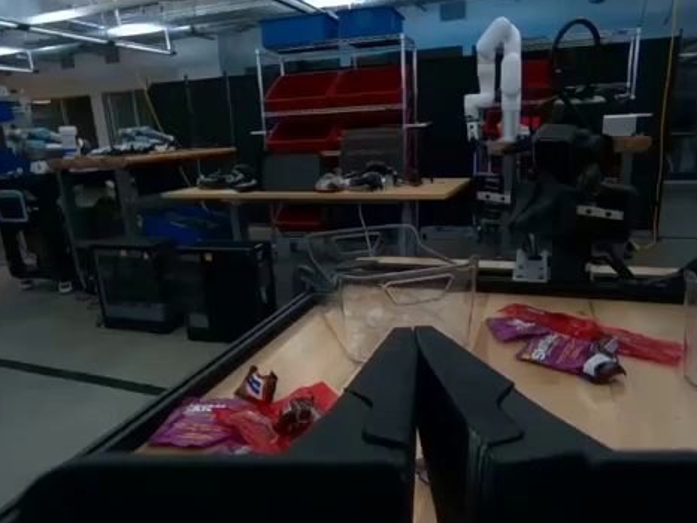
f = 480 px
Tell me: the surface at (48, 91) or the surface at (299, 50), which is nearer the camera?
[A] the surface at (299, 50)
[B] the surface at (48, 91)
[A] the surface at (299, 50)
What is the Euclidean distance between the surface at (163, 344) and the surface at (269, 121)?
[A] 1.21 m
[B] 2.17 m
[B] 2.17 m
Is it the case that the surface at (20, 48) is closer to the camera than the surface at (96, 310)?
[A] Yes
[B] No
[B] No
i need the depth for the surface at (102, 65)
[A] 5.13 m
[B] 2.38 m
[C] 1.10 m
[A] 5.13 m
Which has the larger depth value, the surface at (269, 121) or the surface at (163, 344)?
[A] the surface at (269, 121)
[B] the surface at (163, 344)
[A] the surface at (269, 121)
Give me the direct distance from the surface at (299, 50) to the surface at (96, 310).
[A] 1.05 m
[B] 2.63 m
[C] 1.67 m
[B] 2.63 m
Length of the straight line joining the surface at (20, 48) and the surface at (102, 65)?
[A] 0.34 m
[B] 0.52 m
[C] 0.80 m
[C] 0.80 m
